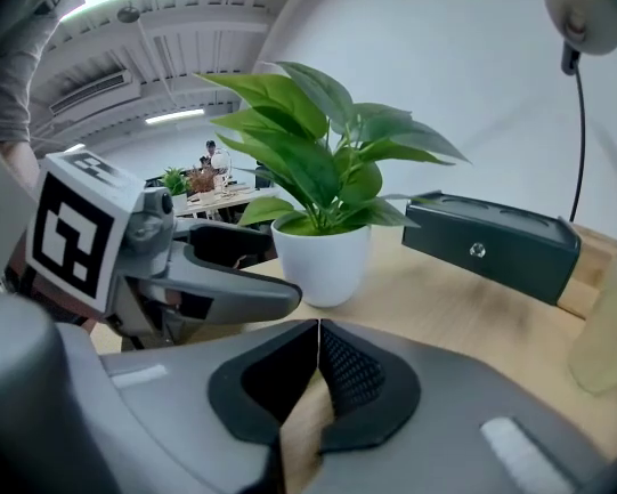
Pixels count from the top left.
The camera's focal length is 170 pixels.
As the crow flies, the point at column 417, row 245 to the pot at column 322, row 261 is 18.7 centimetres.
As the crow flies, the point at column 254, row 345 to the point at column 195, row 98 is 512.3 centimetres.
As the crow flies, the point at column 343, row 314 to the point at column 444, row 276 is 13.5 centimetres.
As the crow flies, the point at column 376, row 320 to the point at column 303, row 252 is 8.8 centimetres.
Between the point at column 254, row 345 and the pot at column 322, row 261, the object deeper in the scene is the pot at column 322, row 261.
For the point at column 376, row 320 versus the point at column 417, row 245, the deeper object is the point at column 417, row 245.
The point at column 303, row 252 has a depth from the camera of 13.5 centimetres.
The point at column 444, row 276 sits 17.3 centimetres from the camera.
